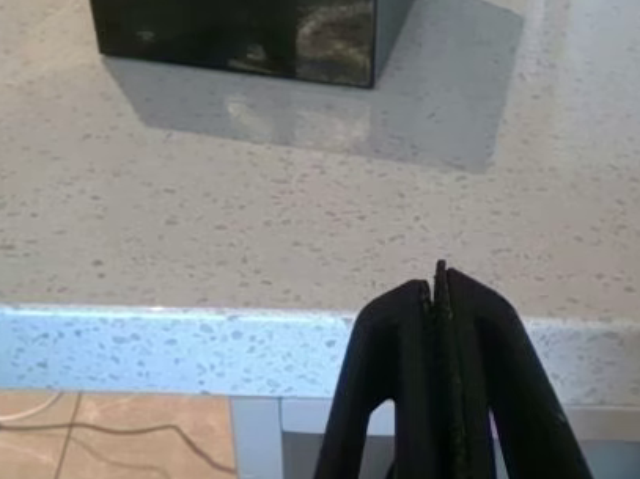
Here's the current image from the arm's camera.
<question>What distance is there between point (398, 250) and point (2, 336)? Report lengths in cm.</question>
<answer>Approx. 13.3 cm</answer>
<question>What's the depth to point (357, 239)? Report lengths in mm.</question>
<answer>Approx. 344 mm</answer>
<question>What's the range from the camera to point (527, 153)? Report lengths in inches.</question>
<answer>Approx. 15.1 in</answer>
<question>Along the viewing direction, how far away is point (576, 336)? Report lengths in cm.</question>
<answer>Approx. 32.4 cm</answer>
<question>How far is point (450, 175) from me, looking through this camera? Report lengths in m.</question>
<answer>Approx. 0.373 m</answer>
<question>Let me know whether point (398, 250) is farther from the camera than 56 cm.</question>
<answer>No</answer>
